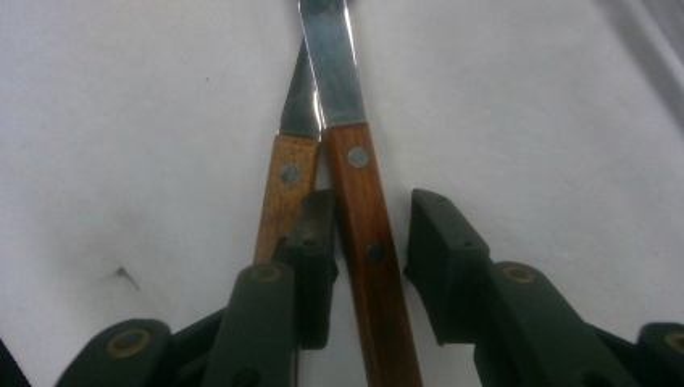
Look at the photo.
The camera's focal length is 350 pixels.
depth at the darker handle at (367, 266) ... 10 cm
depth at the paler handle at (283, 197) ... 10 cm
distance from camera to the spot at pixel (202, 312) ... 12 cm
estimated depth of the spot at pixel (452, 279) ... 7 cm
